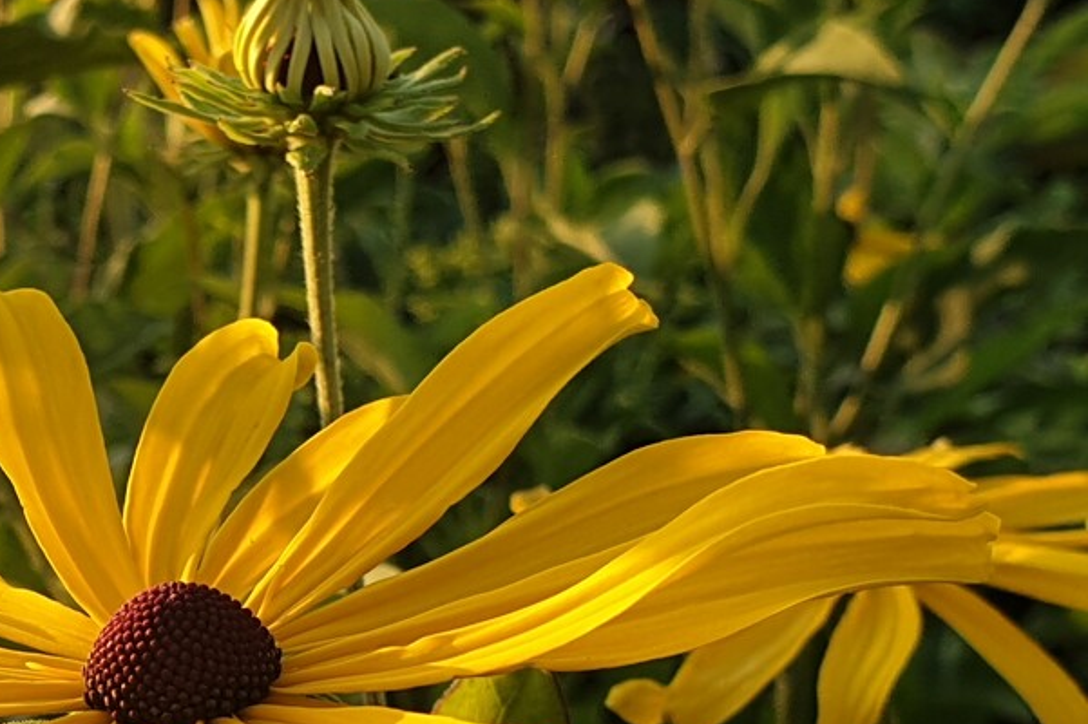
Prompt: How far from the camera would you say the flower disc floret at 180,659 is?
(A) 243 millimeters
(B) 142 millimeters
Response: A

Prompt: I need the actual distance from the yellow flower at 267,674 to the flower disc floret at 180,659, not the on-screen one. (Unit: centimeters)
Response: 0.8 centimeters

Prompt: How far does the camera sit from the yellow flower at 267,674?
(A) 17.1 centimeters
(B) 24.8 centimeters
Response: B

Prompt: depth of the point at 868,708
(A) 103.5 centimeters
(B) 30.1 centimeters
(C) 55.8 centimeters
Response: B

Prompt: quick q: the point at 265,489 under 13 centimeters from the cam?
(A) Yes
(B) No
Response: B

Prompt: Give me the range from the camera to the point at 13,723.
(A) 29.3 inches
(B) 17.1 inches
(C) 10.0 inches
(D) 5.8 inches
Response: C

